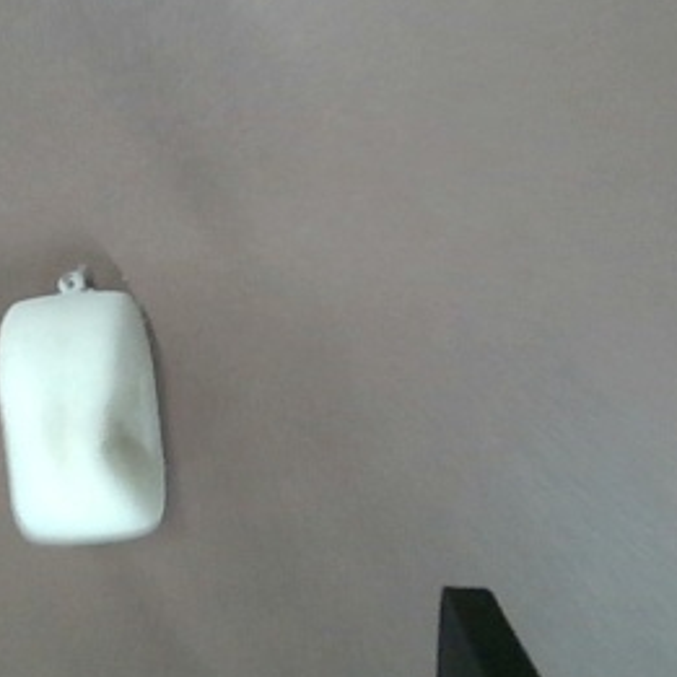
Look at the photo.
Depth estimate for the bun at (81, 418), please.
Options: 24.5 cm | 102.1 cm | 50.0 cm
24.5 cm
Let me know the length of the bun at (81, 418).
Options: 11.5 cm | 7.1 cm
7.1 cm
